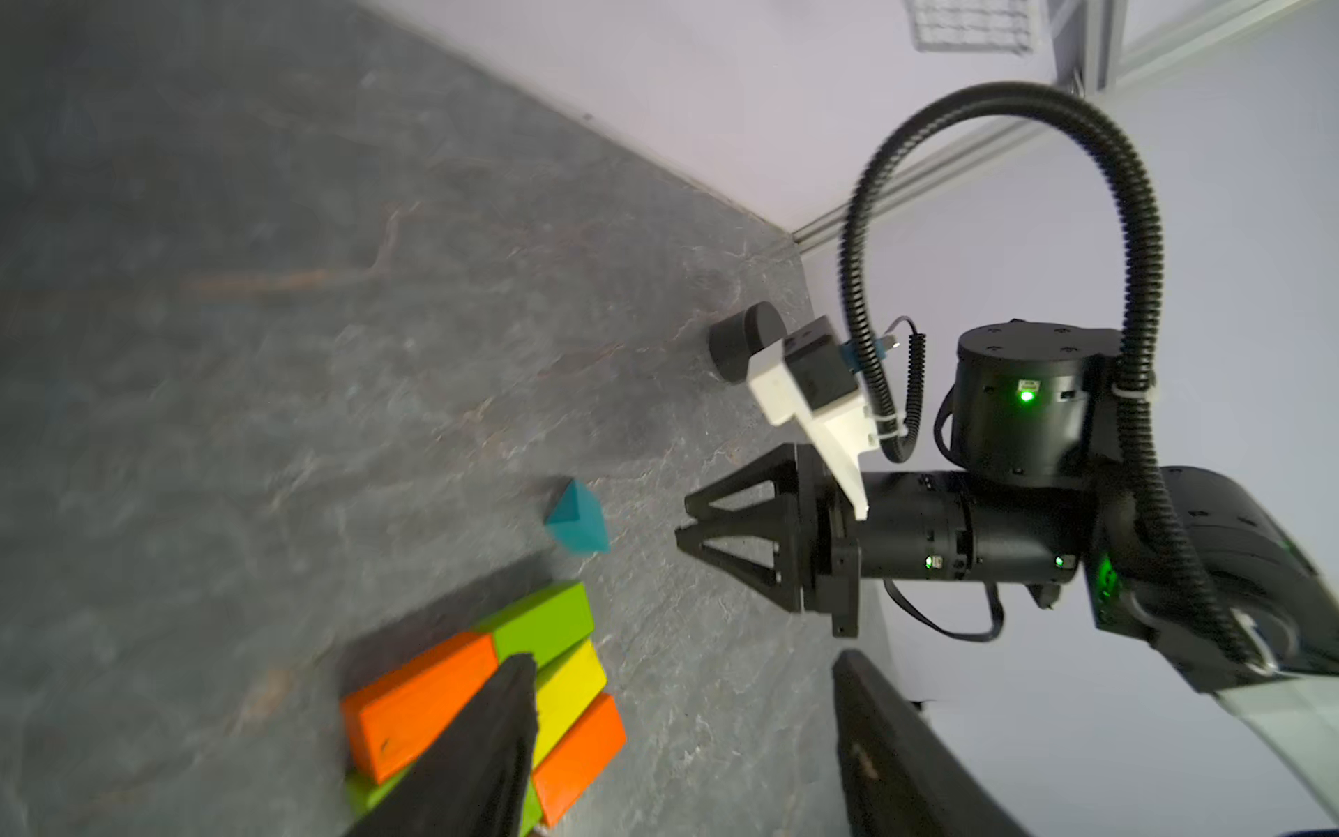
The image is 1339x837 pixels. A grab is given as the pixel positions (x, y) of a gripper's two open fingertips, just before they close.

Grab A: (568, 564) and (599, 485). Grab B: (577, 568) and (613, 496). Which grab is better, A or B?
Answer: A

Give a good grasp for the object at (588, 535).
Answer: [[538, 549], [607, 492]]

